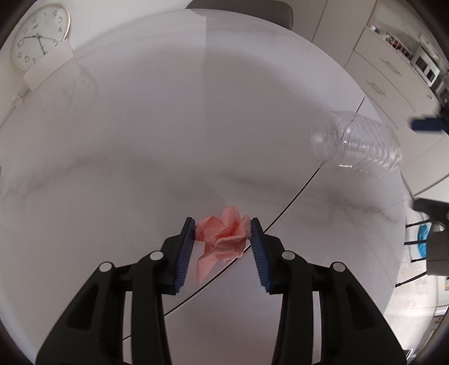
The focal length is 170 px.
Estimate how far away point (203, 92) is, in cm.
18.2
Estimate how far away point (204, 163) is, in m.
0.146
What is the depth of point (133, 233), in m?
0.119
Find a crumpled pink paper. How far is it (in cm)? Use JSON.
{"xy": [223, 238], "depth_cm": 9.2}
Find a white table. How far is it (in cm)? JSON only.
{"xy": [140, 140], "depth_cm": 15.1}
